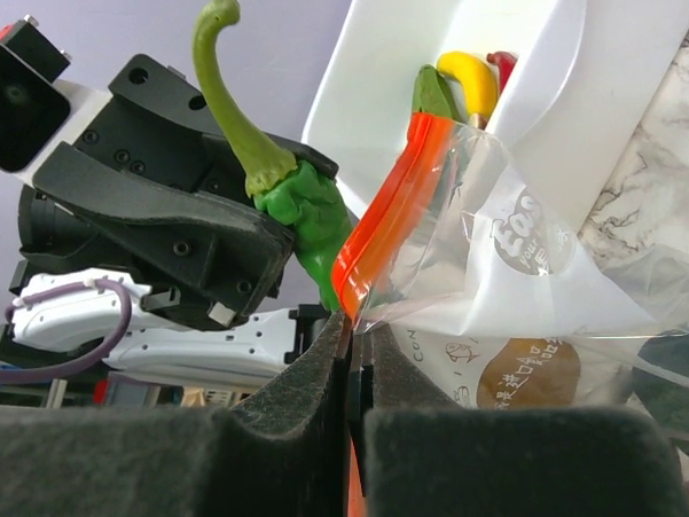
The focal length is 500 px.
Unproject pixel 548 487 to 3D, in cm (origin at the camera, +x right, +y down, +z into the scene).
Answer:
(1.3, 1.4, 3.0)

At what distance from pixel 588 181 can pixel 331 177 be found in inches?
11.68

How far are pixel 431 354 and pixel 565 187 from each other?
0.944ft

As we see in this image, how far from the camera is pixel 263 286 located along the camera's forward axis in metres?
0.192

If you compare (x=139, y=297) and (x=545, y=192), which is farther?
(x=139, y=297)

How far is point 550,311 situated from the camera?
13.4cm

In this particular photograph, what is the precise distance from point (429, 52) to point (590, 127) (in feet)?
1.278

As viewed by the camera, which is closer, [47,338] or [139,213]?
[139,213]

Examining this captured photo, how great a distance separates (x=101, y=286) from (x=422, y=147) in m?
0.387

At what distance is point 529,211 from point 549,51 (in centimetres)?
22.2

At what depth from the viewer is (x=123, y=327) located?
439 mm

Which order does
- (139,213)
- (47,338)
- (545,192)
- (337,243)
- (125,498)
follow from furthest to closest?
(47,338) → (545,192) → (139,213) → (337,243) → (125,498)

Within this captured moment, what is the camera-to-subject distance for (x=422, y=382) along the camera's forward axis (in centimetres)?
8.9

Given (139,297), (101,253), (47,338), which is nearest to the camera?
(101,253)

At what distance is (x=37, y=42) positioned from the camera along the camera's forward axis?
21.8 centimetres

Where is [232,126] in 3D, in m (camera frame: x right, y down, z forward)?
(-0.031, -0.036, 0.140)

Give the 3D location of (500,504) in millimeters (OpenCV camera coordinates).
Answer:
(10, 15, 30)

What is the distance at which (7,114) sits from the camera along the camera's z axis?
0.212m

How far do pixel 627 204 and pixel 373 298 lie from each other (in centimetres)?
33.5

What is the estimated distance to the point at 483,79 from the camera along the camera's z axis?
1.790 feet

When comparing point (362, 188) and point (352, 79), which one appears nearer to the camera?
point (362, 188)

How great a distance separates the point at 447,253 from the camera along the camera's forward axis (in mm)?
126

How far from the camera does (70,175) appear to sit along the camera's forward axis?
7.81 inches
